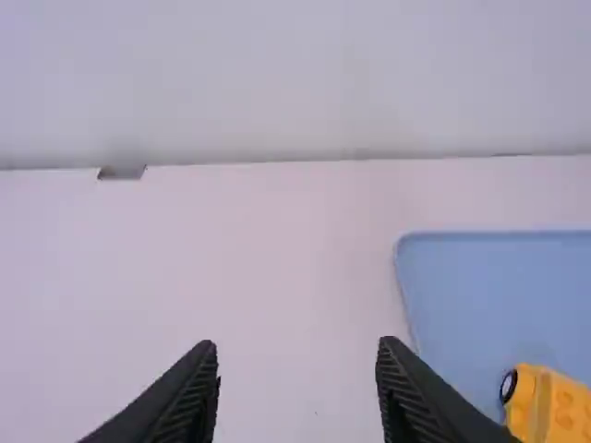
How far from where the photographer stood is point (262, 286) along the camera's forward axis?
38.9cm

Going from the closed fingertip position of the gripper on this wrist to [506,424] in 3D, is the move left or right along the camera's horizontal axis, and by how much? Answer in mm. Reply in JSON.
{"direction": "right", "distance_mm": 162}

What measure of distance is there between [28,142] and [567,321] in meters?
0.722

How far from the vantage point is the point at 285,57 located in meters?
0.448

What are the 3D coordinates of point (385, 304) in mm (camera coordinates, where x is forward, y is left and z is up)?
(372, -91, -80)

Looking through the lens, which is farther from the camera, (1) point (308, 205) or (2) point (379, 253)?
(1) point (308, 205)

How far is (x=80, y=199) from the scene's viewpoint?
1.600ft

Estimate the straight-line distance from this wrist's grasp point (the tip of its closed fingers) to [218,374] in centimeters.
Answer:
25.8

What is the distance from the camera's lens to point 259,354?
33.6cm

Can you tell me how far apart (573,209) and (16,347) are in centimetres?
65.4

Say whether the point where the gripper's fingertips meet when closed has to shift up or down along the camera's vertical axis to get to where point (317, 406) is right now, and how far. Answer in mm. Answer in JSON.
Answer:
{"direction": "down", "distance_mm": 118}

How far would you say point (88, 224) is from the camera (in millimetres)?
455

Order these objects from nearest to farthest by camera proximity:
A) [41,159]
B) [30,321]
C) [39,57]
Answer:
1. [30,321]
2. [39,57]
3. [41,159]

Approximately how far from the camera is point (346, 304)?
37.2 centimetres

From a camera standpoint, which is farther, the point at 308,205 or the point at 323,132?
the point at 323,132

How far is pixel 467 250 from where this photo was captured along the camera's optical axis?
0.415 meters

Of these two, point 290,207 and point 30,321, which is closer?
point 30,321

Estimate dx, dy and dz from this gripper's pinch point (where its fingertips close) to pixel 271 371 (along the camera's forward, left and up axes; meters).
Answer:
(0.230, 0.023, -0.096)

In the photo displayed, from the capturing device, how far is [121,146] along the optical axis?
1.767 feet

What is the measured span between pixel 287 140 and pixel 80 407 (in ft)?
1.318

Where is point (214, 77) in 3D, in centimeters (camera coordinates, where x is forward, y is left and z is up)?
(46.6, 10.6, 19.1)

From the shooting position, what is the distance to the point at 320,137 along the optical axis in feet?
1.750

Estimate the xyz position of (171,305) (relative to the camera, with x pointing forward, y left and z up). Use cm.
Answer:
(37.2, 12.9, -8.3)

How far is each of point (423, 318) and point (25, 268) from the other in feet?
1.440

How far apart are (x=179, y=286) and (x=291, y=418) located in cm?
17.9

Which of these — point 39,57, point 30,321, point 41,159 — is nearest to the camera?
point 30,321

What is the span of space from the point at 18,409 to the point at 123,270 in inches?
5.93
